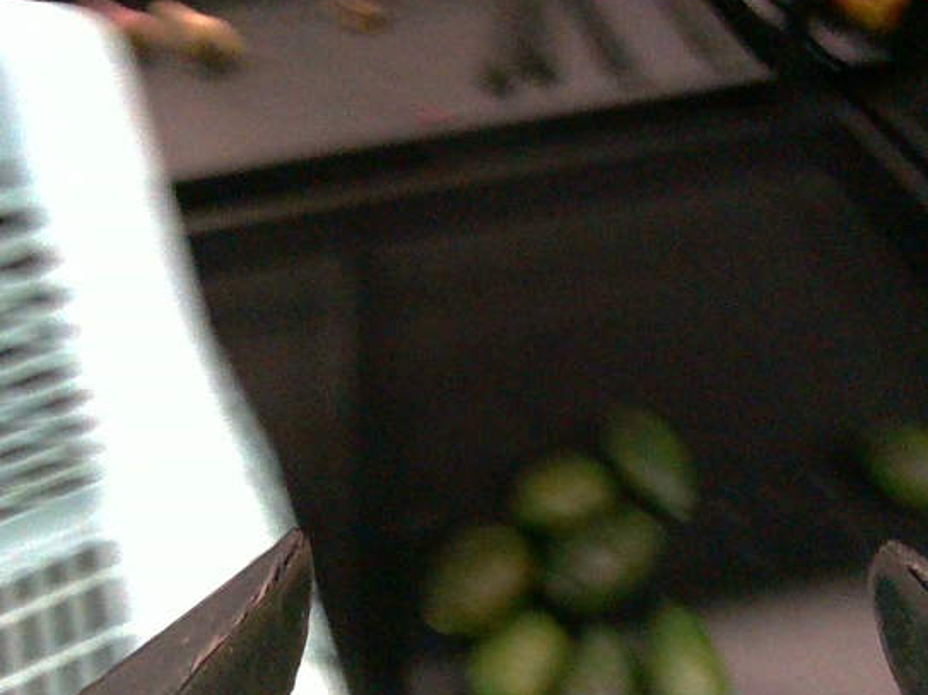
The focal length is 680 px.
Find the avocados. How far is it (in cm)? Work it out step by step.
Location: (576, 576)
Edges: (546, 597), (661, 526)
Span in pixels = sqrt((661 - 546)^2 + (597 - 526)^2) = 135 px
Real span ≈ 9.9 cm
Distance from the camera = focal length * real span / span in pixels = 680 * 9.9 / 135 = 49.9 cm
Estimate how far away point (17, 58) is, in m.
0.196
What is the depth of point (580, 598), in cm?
47.7
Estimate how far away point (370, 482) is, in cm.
55.5
